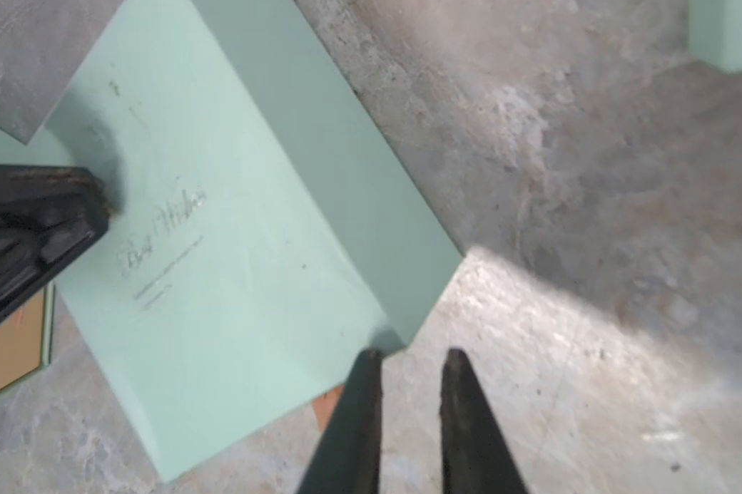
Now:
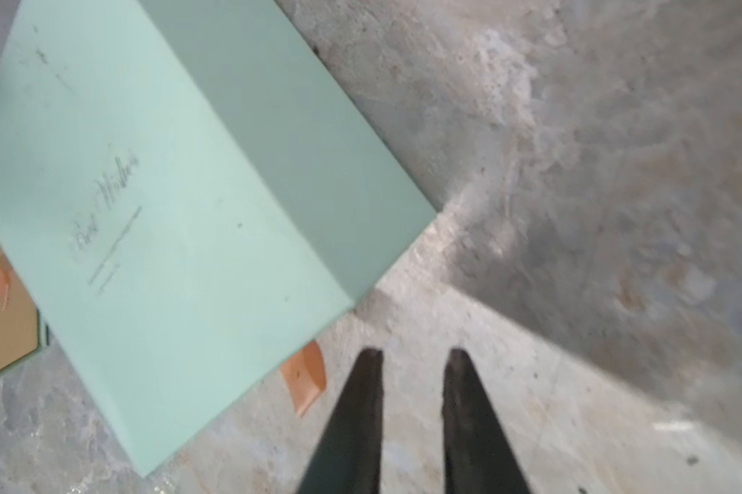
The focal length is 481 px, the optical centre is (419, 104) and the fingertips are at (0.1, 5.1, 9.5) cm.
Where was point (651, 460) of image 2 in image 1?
[639, 467]
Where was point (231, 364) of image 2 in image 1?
[271, 388]
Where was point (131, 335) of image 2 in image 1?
[167, 353]
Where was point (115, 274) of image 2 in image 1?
[164, 293]
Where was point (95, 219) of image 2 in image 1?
[151, 241]
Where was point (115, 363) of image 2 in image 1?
[147, 380]
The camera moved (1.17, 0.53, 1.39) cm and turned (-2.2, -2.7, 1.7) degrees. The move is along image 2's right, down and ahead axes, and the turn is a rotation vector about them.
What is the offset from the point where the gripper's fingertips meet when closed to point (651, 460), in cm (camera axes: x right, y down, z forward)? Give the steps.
Same point in image 1: (639, 467)
Lens distortion: small
Corrected for the turn = (639, 467) rotated by (2.2, 2.7, -1.7) degrees = (671, 440)
Parallax in x = 671 - 651 = 20 px
Pixels from centre = 671 - 419 = 252 px
Depth = (focal length * move right - pixels from centre * move ahead) / parallax = (481 * 1.17 - 252 * 1.39) / 20 = (562.77 - 350.28) / 20 = 212.49 / 20 = 10.6 cm
Right of the camera ~ 5.2 cm
Down from the camera ~ 7.3 cm
Offset = (right, down, depth) - fingertips = (5.2, 7.3, 10.6) - (0.1, 5.1, 9.5) = (5.1, 2.2, 1.1) cm
If I closed now, would that point be between the fingertips? no
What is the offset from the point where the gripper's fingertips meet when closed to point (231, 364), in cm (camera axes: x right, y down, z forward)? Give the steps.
Same point in image 1: (271, 388)
Lens distortion: small
Corrected for the turn = (271, 388) rotated by (2.2, 2.7, -1.7) degrees = (306, 364)
Parallax in x = 306 - 231 = 75 px
Pixels from centre = 306 - 419 = -113 px
Depth = (focal length * move right - pixels from centre * move ahead) / parallax = (481 * 1.17 - (-113) * 1.39) / 75 = (562.77 - (-157.07)) / 75 = 719.84 / 75 = 9.6 cm
Right of the camera ~ -3.7 cm
Down from the camera ~ 4.9 cm
Offset = (right, down, depth) - fingertips = (-3.7, 4.9, 9.6) - (0.1, 5.1, 9.5) = (-3.8, -0.2, 0.1) cm
If I closed now, would that point be between the fingertips? maybe
